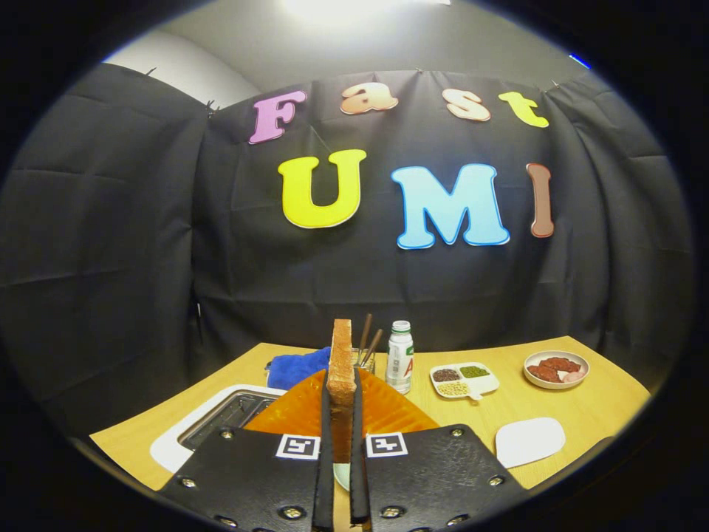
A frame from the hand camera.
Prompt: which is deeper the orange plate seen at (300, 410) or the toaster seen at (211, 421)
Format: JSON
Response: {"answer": "toaster"}

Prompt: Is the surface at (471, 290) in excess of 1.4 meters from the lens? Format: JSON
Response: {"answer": false}

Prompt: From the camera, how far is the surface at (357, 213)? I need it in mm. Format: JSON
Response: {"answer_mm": 750}

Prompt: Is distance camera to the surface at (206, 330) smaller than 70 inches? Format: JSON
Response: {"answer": true}

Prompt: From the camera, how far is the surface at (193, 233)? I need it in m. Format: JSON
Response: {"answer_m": 0.876}

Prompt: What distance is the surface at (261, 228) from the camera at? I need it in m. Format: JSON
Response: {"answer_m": 0.809}

